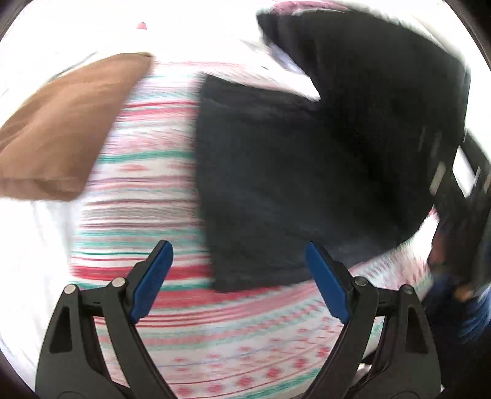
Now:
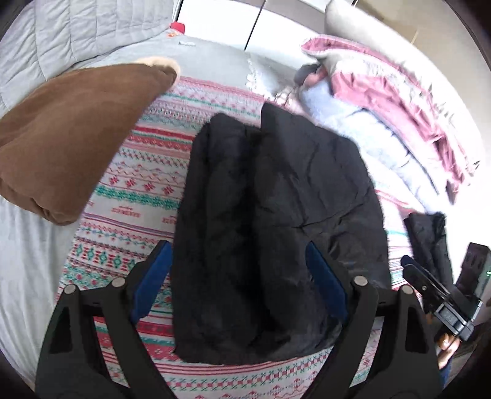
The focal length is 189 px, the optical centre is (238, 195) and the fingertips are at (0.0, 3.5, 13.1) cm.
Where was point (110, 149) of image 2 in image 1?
[106, 126]
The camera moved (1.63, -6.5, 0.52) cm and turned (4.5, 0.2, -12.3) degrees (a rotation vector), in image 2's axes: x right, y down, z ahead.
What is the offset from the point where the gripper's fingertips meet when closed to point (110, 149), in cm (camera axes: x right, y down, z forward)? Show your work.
Same point in image 1: (106, 126)
Lens distortion: too large to triangulate
Depth ≈ 21.8 cm
Right of the camera ≈ -18.2 cm
Down from the camera ≈ -6.6 cm
From the fingertips = (right, down, depth) - fingertips = (-18.2, -6.6, 21.8) - (0.0, 3.5, 13.1) = (-18.2, -10.1, 8.7) cm
Between the fingers? no
